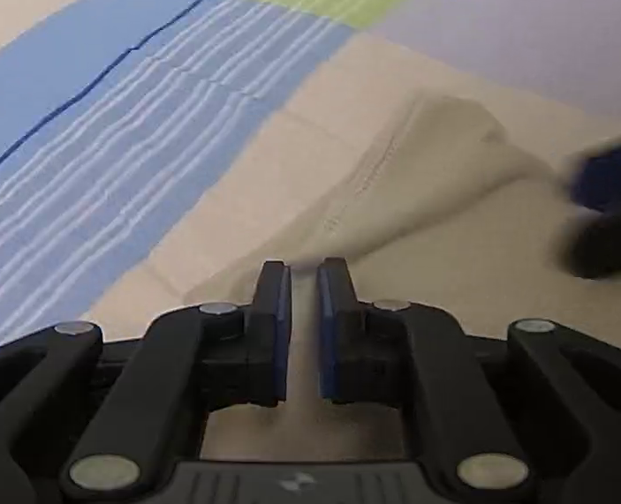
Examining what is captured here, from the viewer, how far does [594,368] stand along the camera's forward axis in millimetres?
85

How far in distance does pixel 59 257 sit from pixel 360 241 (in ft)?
0.29

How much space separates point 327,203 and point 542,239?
0.198ft

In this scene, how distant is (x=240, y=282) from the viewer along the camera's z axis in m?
0.17

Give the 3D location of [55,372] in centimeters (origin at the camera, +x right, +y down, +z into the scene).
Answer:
(-3.3, 1.7, 8.2)

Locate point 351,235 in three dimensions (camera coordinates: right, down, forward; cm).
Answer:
(1.1, -0.4, 17.3)

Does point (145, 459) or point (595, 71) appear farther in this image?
point (595, 71)

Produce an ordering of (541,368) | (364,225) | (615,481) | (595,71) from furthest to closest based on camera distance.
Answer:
(595,71) → (364,225) → (541,368) → (615,481)

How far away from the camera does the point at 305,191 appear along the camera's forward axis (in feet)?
0.63

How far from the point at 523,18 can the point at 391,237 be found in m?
0.12

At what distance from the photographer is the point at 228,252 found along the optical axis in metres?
0.18

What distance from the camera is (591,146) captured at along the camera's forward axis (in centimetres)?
18.9

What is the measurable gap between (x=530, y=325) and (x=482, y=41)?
156 millimetres

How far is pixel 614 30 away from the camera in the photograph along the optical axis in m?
0.22

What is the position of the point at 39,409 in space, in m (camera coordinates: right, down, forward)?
(-0.032, 0.020, 0.073)

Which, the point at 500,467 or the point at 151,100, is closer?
the point at 500,467

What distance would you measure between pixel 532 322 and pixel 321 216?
9.1 centimetres

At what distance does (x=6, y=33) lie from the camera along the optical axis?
278 mm

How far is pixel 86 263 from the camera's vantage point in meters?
0.18

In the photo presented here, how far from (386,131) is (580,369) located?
0.12 meters

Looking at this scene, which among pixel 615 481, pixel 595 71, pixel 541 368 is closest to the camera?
pixel 615 481

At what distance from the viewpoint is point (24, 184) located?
0.679 ft

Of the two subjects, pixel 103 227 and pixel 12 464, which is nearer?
pixel 12 464
